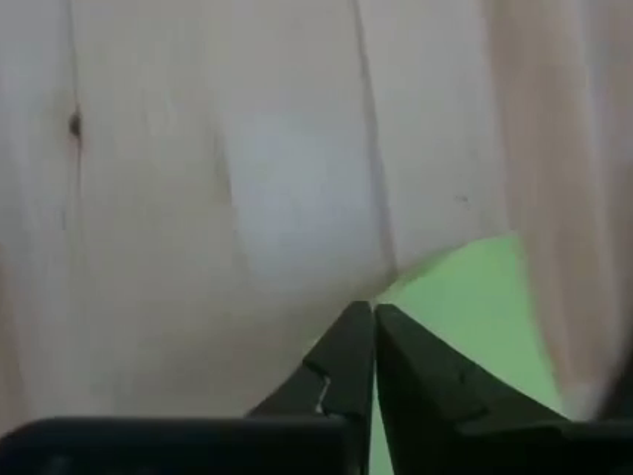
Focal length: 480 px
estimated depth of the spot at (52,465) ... 35 mm.
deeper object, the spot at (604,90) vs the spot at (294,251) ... The spot at (604,90).
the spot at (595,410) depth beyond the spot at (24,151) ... 55 mm.
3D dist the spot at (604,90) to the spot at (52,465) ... 193 mm.
